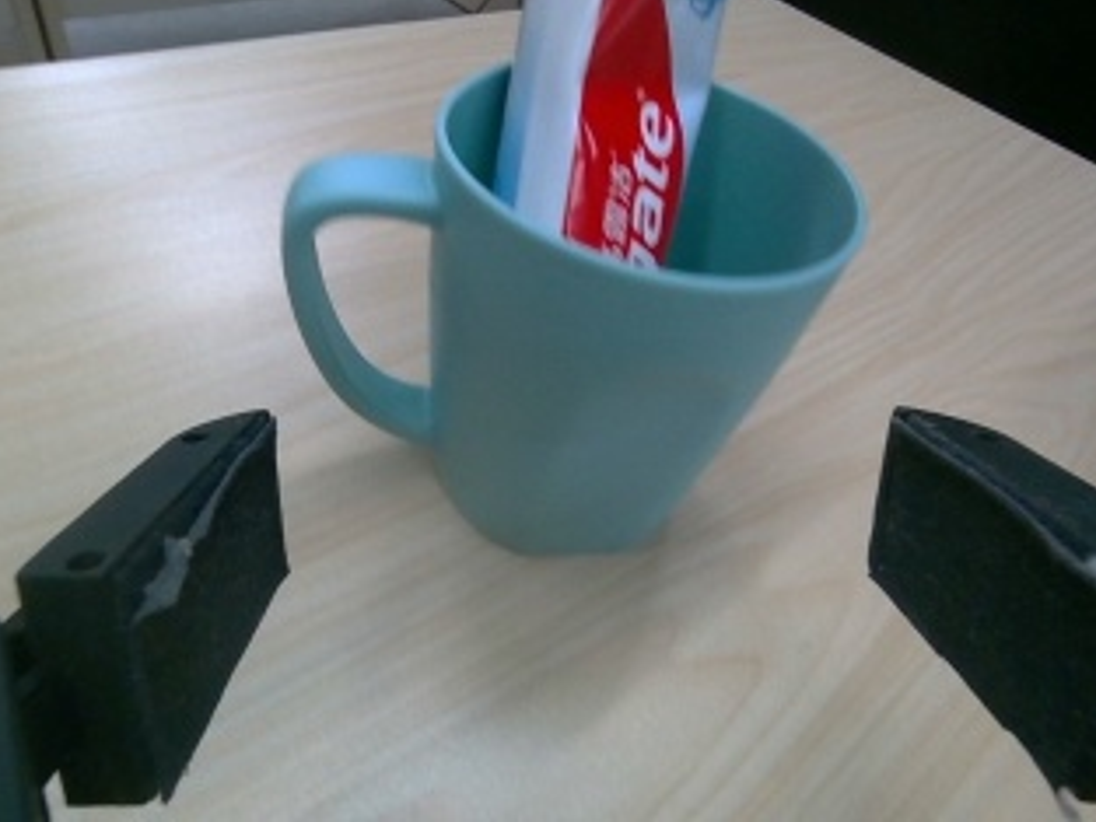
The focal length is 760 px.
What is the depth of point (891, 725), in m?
0.187
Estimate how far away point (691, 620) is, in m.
0.198
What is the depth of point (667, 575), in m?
0.206
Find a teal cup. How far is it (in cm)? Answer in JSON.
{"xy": [604, 358], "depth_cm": 13.9}
